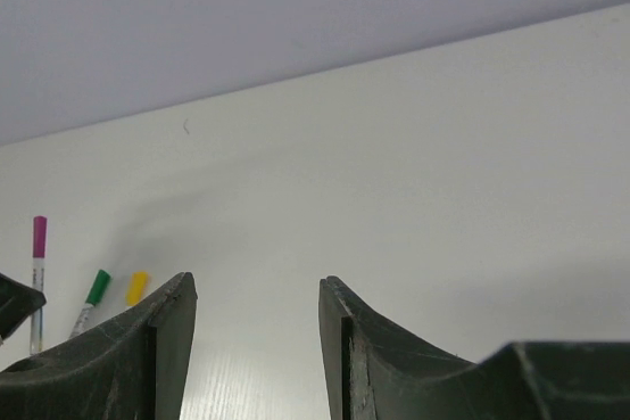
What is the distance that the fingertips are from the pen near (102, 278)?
About 38.4 cm
